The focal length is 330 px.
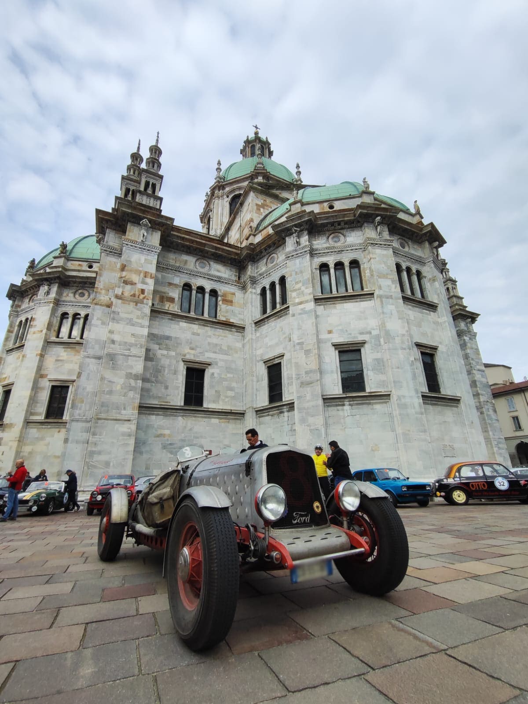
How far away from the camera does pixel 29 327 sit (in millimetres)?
22672

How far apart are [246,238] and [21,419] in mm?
17649

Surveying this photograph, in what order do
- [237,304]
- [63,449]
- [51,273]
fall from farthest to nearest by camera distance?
[51,273]
[237,304]
[63,449]

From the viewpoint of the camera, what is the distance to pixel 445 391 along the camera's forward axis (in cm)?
1584

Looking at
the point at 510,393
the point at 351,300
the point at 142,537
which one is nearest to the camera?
the point at 142,537

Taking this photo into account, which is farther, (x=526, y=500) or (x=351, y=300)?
(x=351, y=300)

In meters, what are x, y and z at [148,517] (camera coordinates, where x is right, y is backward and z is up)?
(-1.44, -4.12, -2.06)

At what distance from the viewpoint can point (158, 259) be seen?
720 inches

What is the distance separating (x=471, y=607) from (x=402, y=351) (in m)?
13.3

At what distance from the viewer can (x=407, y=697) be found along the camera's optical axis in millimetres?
1707

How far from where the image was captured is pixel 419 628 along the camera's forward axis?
8.06ft

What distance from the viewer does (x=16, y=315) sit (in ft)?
82.4

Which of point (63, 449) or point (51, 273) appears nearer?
point (63, 449)

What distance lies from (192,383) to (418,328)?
1176 cm

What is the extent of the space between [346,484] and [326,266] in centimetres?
1566

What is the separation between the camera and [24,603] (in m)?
3.19

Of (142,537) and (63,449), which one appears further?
(63,449)

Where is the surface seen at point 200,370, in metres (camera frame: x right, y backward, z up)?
(-3.33, -17.52, -0.96)

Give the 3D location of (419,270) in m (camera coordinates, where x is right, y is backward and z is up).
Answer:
(8.65, -18.39, 4.53)

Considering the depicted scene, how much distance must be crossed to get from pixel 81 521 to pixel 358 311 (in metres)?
13.8

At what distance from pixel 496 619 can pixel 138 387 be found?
14.3 meters

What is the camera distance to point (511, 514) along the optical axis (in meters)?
8.30

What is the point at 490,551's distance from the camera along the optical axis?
462 cm
